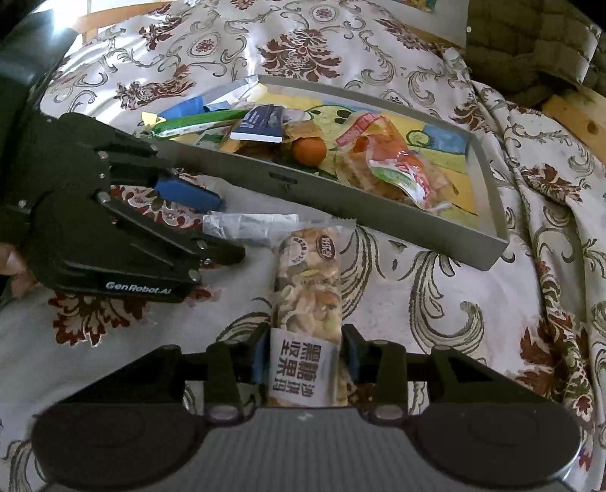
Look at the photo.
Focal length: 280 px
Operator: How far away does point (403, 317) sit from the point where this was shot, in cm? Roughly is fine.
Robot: around 17 centimetres
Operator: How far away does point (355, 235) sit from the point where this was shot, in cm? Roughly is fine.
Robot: around 20 centimetres
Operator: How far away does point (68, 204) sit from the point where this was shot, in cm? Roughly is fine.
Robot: around 9 centimetres
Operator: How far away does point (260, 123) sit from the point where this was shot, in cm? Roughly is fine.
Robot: around 24 centimetres
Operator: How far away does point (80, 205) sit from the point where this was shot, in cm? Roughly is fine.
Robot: around 9 centimetres
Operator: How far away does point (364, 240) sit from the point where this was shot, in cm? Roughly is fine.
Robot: around 19 centimetres
